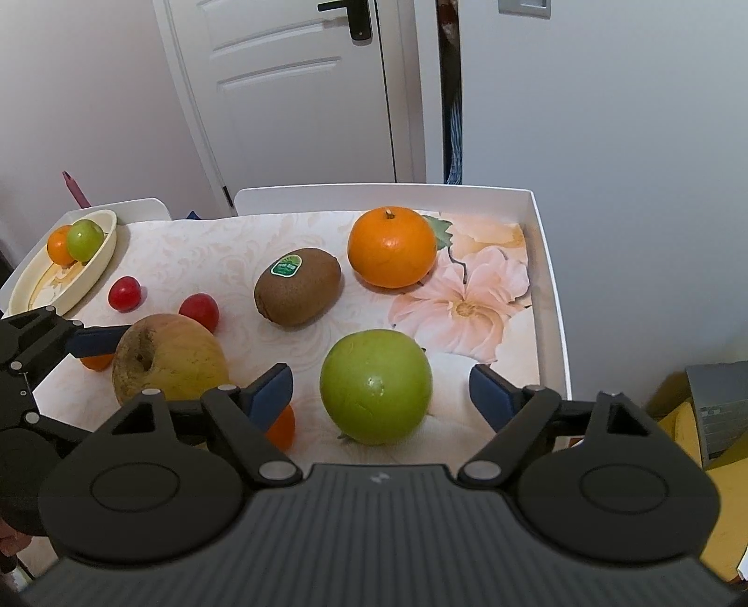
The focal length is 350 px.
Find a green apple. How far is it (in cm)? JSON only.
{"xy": [375, 378], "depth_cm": 14.4}
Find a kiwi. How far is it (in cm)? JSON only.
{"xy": [299, 285], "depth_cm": 21.3}
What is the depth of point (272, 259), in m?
0.285
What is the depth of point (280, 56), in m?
0.948
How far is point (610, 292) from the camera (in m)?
0.407
